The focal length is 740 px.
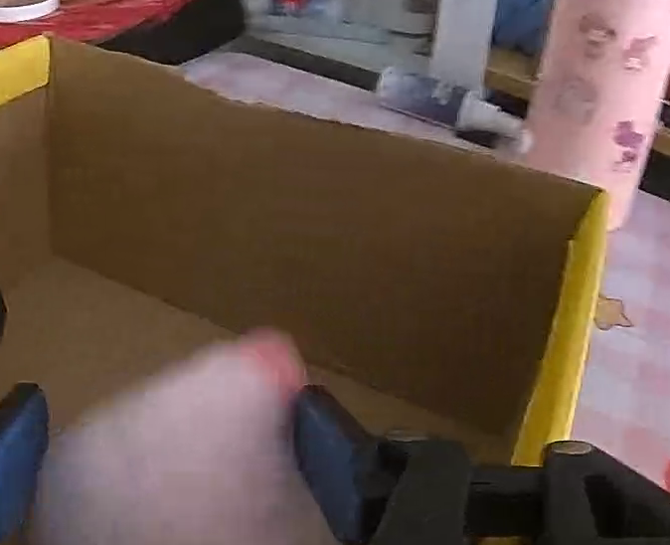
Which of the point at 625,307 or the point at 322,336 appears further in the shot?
the point at 625,307

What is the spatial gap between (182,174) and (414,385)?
130mm

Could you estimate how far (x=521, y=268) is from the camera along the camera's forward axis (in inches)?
10.39

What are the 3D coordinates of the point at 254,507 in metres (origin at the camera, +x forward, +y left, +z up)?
(0.119, 0.012, -0.039)

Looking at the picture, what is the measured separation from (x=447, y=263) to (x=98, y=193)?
6.17 inches

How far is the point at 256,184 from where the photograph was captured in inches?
11.43

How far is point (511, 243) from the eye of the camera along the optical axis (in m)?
0.26

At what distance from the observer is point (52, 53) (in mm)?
294

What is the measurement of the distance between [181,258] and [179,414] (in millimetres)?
210

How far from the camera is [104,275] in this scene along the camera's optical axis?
345 millimetres

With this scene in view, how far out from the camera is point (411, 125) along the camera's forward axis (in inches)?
22.06

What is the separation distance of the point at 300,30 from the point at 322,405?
0.65m

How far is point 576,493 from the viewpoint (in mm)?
84

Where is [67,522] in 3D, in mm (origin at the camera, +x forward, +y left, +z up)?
(112, 43, -42)

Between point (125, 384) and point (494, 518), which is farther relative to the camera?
point (125, 384)

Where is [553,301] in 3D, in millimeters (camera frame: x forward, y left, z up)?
(262, -80, -11)

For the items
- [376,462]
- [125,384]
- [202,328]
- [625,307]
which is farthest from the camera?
[625,307]

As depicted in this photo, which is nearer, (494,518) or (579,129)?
(494,518)

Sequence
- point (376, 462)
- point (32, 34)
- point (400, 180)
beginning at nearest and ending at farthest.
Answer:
1. point (376, 462)
2. point (400, 180)
3. point (32, 34)

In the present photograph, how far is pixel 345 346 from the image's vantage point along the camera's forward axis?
31.4cm

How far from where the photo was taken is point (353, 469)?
0.10 meters

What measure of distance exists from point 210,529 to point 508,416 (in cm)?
19.8
